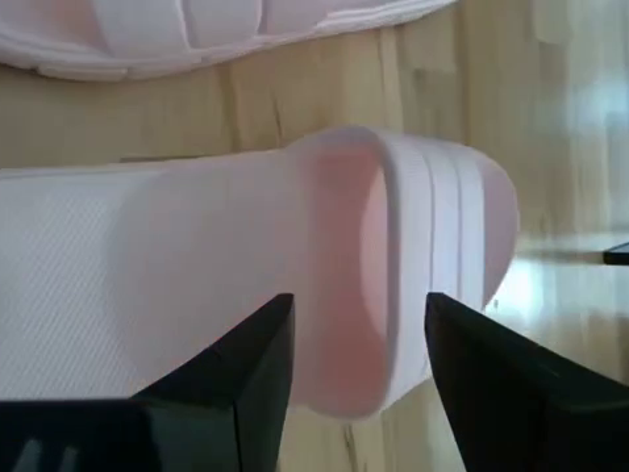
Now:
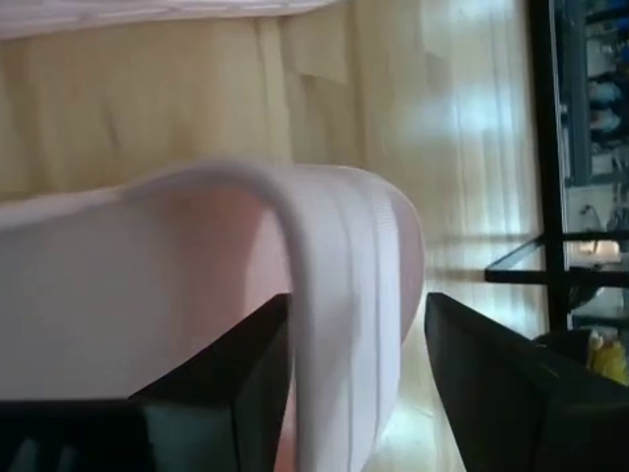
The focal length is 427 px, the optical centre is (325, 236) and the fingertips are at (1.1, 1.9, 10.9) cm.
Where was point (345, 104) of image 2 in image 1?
[453, 92]
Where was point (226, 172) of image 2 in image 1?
[353, 135]
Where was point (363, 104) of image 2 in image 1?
[471, 92]
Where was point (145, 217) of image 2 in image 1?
[293, 175]
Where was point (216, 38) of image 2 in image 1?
[348, 46]
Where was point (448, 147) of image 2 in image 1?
[563, 133]
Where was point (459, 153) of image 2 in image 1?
[575, 138]
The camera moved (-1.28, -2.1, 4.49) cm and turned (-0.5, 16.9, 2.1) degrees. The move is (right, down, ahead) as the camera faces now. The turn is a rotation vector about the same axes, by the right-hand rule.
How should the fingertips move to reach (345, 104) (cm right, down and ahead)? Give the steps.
Match in image 1: (453, 92)
Lens distortion: small
Without the rotation = (453, 92) rotated by (0.5, -16.9, -2.1) degrees = (318, 92)
Shift in x = 318 − 345 = -27 px
Pixels from centre = 318 − 325 = -7 px
Depth = (focal length × move right − pixels from centre × move ahead) / shift = (427 × (-1.28) − (-7) × 4.49) / (-27) = (-546.56 − (-31.43)) / (-27) = -515.13 / (-27) = 19.1 cm
Right of the camera = (x − centre x) × depth / focal length = (345 − 325) × 19.1 / 427 = 0.9 cm
Down from the camera = (y − centre y) × depth / focal length = (104 − 236) × 19.1 / 427 = -5.9 cm
Offset = (right, down, depth) − fingertips = (0.9, -5.9, 19.1) − (1.1, 1.9, 10.9) = (-0.2, -7.8, 8.2) cm
Between the fingers? no
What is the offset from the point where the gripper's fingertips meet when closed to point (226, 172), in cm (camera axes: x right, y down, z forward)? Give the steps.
Match in image 1: (353, 135)
Lens distortion: small
Without the rotation = (353, 135) rotated by (0.5, -16.9, -2.1) degrees = (221, 130)
Shift in y = 130 − 172 = -42 px
Pixels from centre = 130 − 236 = -106 px
Depth = (focal length × move down − pixels from centre × move ahead) / shift = (427 × (-2.1) − (-106) × 4.49) / (-42) = (-896.7 − (-475.94)) / (-42) = -420.76 / (-42) = 10.0 cm
Right of the camera = (x − centre x) × depth / focal length = (226 − 325) × 10.0 / 427 = -2.3 cm
Down from the camera = (y − centre y) × depth / focal length = (172 − 236) × 10.0 / 427 = -1.5 cm
Offset = (right, down, depth) − fingertips = (-2.3, -1.5, 10.0) − (1.1, 1.9, 10.9) = (-3.4, -3.4, -0.9) cm
Between the fingers? no
